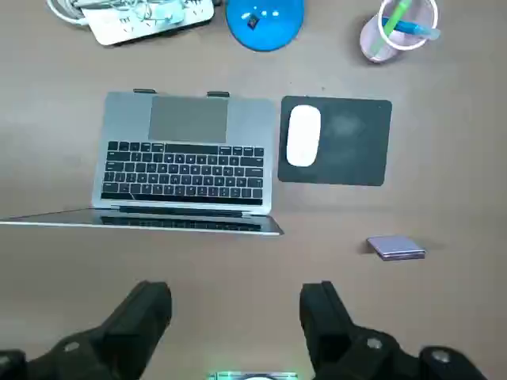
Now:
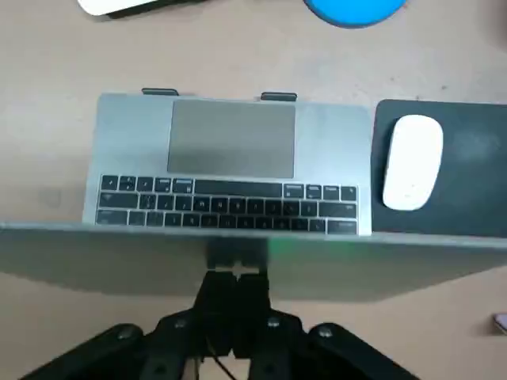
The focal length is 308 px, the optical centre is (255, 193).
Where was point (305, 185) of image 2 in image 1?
[232, 147]
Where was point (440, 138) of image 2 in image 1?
[319, 119]
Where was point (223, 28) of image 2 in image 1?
[183, 52]
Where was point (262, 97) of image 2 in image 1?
[208, 94]
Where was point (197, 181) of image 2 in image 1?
[166, 145]
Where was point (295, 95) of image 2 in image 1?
[228, 93]
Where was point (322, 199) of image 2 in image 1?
[242, 155]
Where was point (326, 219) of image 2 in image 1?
[244, 167]
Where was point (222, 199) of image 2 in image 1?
[181, 155]
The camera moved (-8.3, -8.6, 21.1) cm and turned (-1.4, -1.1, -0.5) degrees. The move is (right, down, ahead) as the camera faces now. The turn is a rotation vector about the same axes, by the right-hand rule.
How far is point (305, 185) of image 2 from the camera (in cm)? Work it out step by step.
In image 1: (232, 147)
Lens distortion: small
Without the rotation = (232, 147) rotated by (1.4, 1.1, 0.5) degrees = (238, 139)
Disparity in x = 238 - 305 = -67 px
Pixels from centre = 238 - 255 = -17 px
Depth = (focal length * move right - pixels from centre * move ahead) / disparity = (308 * (-8.3) - (-17) * 21.1) / (-67) = (-2556.4 - (-358.7)) / (-67) = -2197.7 / (-67) = 32.8 cm
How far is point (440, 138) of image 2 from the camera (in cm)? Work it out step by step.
In image 1: (319, 119)
Lens distortion: small
Without the rotation = (319, 119) rotated by (1.4, 1.1, 0.5) degrees = (326, 111)
Disparity in x = 326 - 440 = -114 px
Pixels from centre = 326 - 255 = 71 px
Depth = (focal length * move right - pixels from centre * move ahead) / disparity = (308 * (-8.3) - 71 * 21.1) / (-114) = (-2556.4 - 1498.1) / (-114) = -4054.5 / (-114) = 35.6 cm
